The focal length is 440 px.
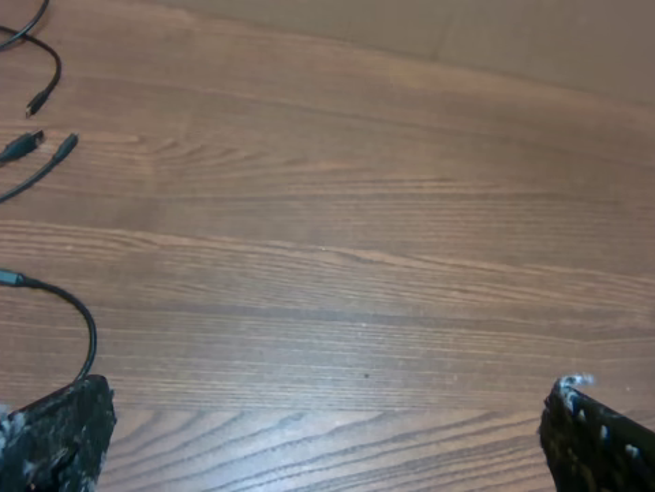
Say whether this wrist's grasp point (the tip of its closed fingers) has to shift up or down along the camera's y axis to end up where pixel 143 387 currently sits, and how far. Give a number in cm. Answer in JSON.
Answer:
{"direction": "down", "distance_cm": 7.6}

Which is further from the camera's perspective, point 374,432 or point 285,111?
point 285,111

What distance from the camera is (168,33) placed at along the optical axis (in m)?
0.580

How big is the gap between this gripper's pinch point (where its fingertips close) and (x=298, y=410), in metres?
0.286

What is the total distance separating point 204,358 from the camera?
1.204ft

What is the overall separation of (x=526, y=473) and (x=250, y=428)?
0.791 ft

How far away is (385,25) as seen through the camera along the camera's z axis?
65.5 centimetres

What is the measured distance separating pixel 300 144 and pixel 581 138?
0.459 m

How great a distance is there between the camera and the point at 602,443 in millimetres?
74

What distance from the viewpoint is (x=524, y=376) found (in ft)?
1.411

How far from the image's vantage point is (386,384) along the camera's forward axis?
0.392 meters

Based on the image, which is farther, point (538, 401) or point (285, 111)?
point (285, 111)

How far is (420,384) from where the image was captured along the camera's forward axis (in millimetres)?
400

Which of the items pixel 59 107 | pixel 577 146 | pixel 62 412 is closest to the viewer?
pixel 62 412

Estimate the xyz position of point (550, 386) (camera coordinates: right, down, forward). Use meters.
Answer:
(0.220, 0.138, 0.431)

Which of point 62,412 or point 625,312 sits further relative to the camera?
point 625,312

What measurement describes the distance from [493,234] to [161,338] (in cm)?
38.0

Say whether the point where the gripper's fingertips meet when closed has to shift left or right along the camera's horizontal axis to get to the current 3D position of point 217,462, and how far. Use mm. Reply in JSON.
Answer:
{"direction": "left", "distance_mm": 82}

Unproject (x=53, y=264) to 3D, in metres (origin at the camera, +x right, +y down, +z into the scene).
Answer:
(-0.233, 0.016, 0.378)

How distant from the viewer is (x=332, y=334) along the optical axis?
406 mm

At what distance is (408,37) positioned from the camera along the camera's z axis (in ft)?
2.209

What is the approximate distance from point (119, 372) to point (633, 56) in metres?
0.871

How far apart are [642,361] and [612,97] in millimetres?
525

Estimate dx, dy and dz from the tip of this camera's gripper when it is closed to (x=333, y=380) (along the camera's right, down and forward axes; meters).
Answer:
(0.005, 0.082, 0.288)

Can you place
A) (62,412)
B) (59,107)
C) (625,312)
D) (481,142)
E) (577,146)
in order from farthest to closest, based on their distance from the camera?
(577,146) > (481,142) > (625,312) > (59,107) > (62,412)

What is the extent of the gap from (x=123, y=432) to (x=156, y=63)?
0.426m

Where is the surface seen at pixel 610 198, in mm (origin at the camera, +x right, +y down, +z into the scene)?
(401, -67, 618)
